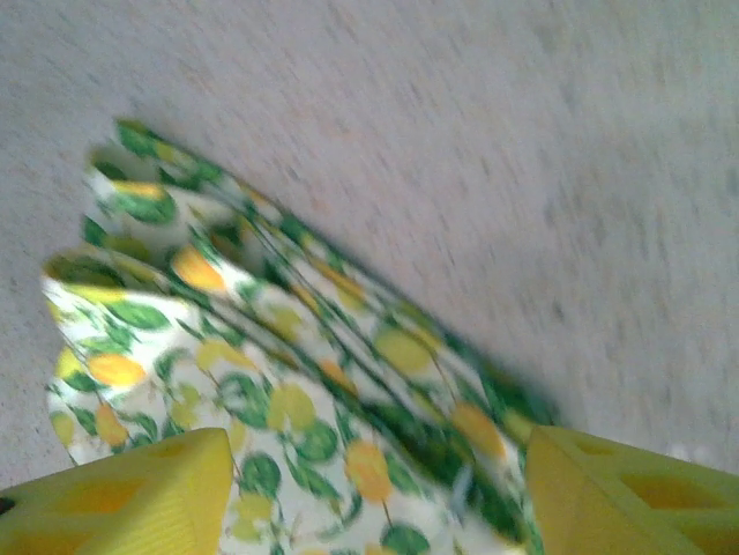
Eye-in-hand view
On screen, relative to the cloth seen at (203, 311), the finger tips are lower.
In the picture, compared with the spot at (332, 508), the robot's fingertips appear higher.
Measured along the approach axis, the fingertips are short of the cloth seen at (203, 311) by 9.0 centimeters.
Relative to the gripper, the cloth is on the left.
